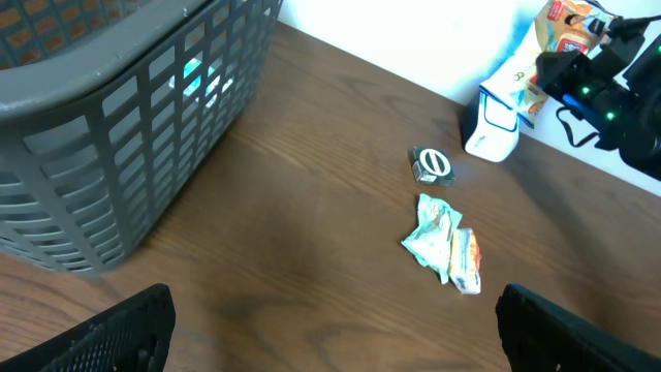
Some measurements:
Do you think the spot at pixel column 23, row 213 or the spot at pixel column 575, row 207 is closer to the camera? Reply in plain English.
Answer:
The spot at pixel column 23, row 213, by the look of it.
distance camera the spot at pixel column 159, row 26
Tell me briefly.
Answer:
About 0.173 m.
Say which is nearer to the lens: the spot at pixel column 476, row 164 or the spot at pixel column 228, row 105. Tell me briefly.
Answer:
The spot at pixel column 228, row 105 is closer.
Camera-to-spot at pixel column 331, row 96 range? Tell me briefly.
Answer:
It's roughly 0.606 m from the lens.
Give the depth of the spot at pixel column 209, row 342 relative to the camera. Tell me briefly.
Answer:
0.329 m from the camera.
